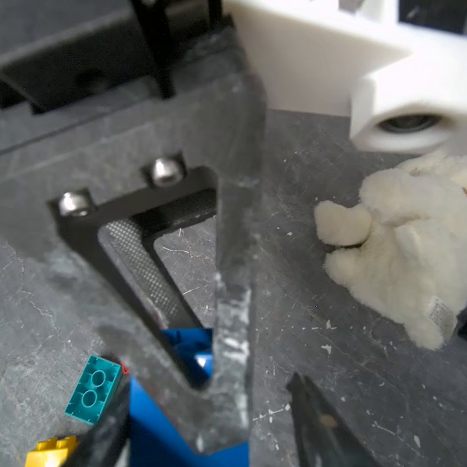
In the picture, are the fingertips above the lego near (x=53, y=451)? Yes.
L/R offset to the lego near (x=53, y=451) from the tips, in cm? 13.7 cm to the left.
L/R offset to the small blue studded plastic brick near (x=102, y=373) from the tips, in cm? 11.7 cm to the left.
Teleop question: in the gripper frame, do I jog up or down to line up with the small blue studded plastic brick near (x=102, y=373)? Down.
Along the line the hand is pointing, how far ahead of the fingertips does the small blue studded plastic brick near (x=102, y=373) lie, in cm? 11.6 cm.
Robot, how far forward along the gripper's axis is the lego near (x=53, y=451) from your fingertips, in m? 0.060 m.
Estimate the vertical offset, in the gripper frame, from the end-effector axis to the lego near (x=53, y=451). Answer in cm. 15.8 cm down.
